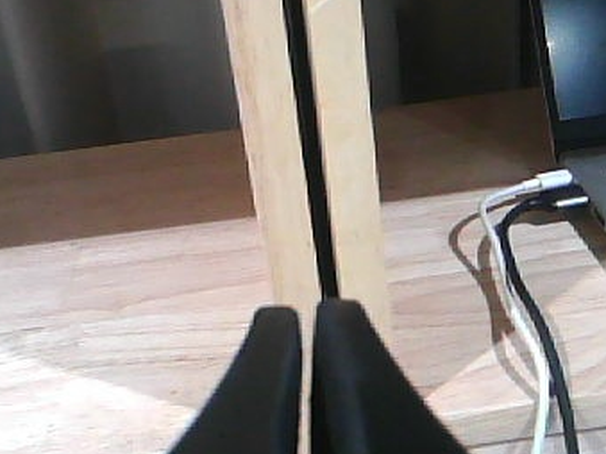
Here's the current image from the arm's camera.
Between pixel (217, 340) and pixel (310, 190), the one that comes first in depth is pixel (310, 190).
Pixel (353, 152) is at a depth of 29cm.
The straight-line distance between pixel (217, 340) and pixel (562, 86) is 24cm.
From where the picture was taken, pixel (426, 201) is about 49cm away.
